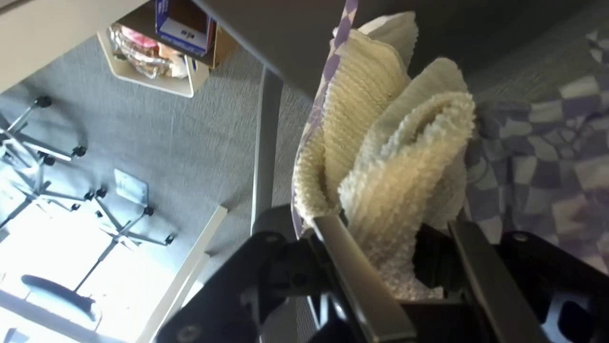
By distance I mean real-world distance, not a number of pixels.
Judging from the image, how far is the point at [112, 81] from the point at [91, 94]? 0.25 m
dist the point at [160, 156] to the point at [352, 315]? 2.39 m
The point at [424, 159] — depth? 0.13 m
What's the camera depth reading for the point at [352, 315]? 0.08 m
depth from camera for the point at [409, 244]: 0.14 m
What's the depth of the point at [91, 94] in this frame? 2.02 m
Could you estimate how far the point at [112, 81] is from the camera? 1.88 m
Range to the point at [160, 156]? 2.27 m
